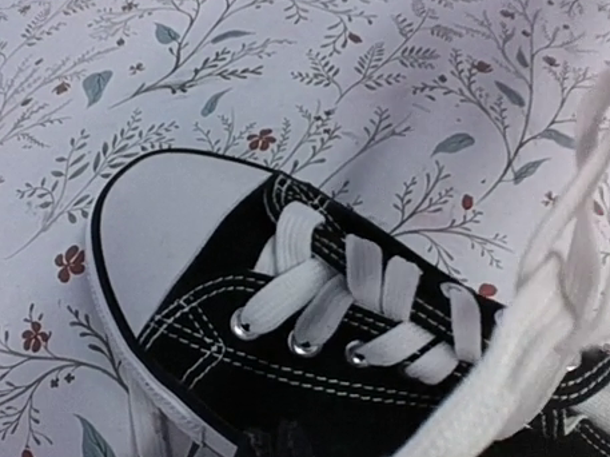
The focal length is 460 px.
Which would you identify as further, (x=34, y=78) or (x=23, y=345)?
(x=34, y=78)

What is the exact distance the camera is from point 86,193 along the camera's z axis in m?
0.196

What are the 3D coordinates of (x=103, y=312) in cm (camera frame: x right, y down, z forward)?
(-6.4, 2.7, 13.5)

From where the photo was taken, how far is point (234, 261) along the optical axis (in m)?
0.130

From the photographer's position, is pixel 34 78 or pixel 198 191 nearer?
pixel 198 191

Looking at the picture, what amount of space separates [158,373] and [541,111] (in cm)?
23.1

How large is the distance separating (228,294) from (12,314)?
4.26 inches

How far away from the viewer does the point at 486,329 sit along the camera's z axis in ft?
0.350

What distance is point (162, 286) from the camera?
12.9 centimetres

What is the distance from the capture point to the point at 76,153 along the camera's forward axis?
8.29 inches

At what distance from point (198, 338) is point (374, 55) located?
0.643 ft

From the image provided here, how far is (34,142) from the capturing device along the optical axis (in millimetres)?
216

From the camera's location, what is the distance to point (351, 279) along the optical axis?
120 mm

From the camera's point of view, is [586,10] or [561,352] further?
[586,10]

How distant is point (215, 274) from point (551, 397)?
96mm

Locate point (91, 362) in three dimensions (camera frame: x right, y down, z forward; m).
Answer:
(-0.079, 0.051, 0.153)

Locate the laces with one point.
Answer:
(598, 222)

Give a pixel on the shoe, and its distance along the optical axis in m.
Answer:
[252, 382], 0.122 m

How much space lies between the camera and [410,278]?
11.7 cm
